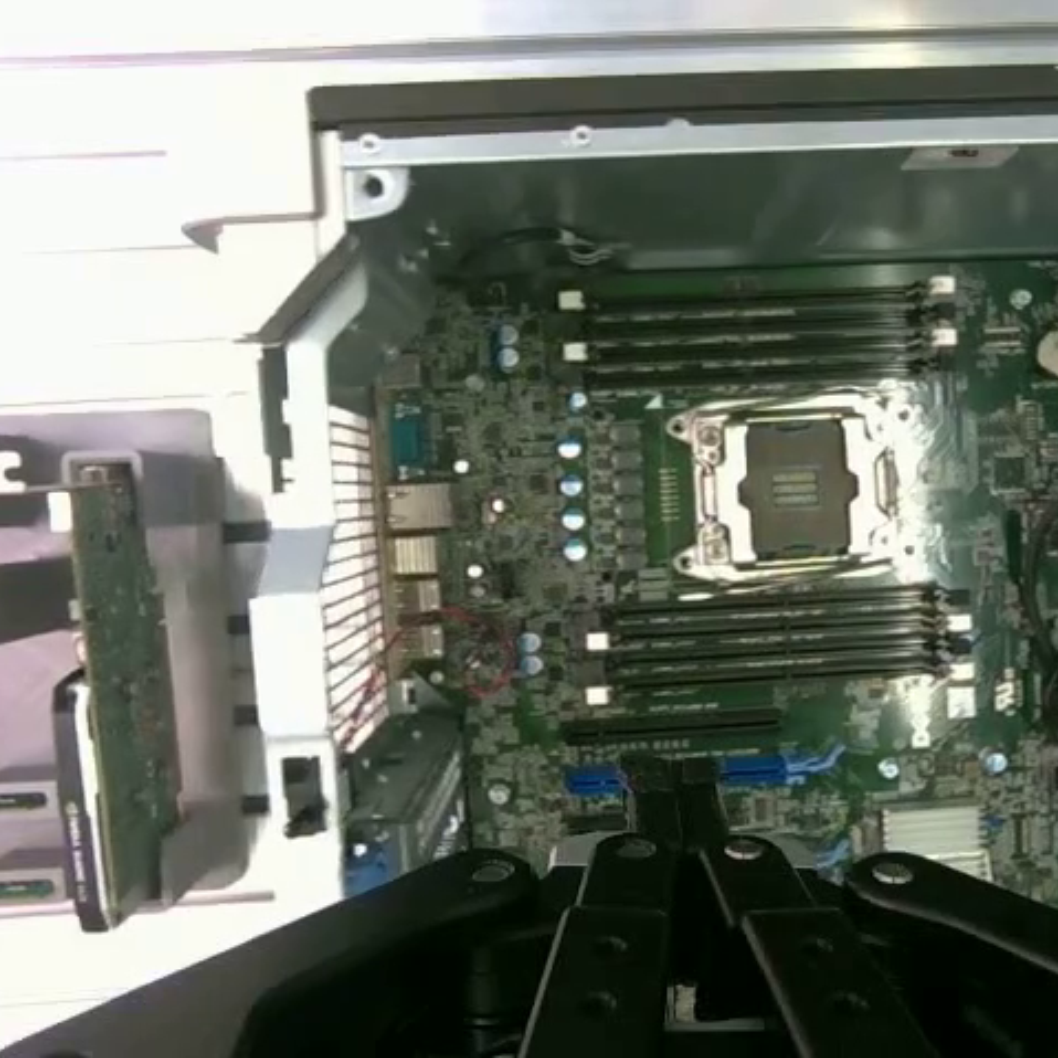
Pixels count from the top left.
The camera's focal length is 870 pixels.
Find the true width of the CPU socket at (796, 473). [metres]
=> 0.085 m
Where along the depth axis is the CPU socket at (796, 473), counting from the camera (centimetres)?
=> 36.0 cm
